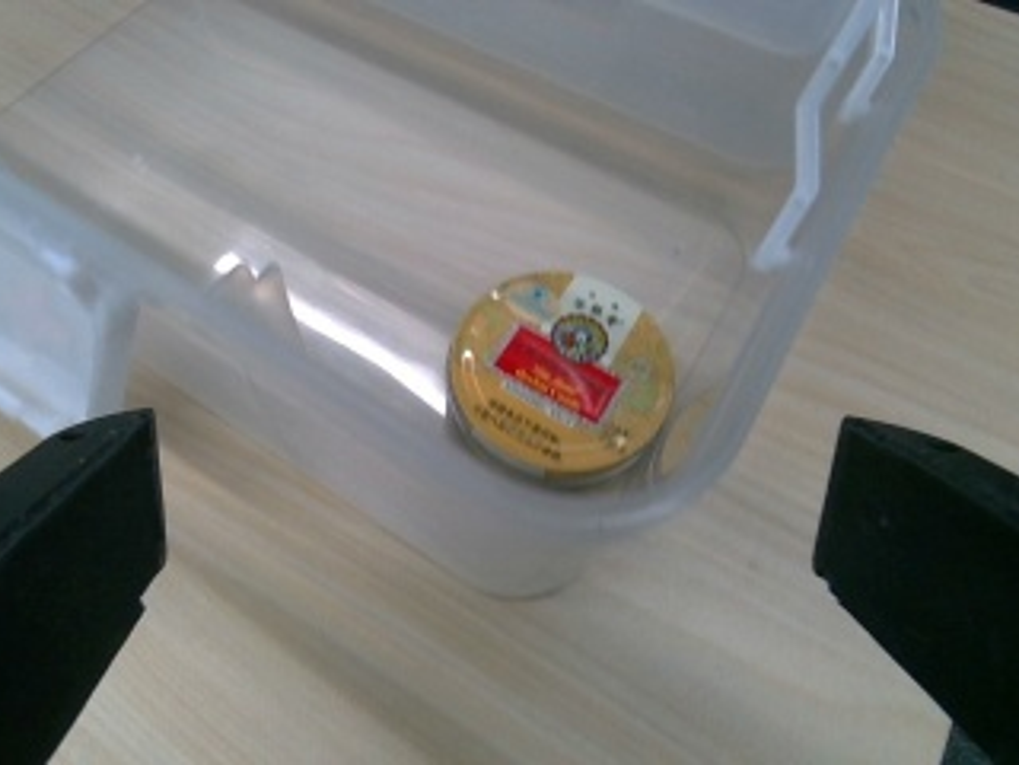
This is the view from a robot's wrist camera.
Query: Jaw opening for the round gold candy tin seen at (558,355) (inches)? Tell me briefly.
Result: Probably around 2.7 inches.
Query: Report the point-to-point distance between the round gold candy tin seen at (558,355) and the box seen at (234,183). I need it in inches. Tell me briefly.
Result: Around 6.2 inches.
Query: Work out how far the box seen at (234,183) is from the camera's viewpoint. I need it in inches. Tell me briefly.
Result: Somewhere near 11.3 inches.
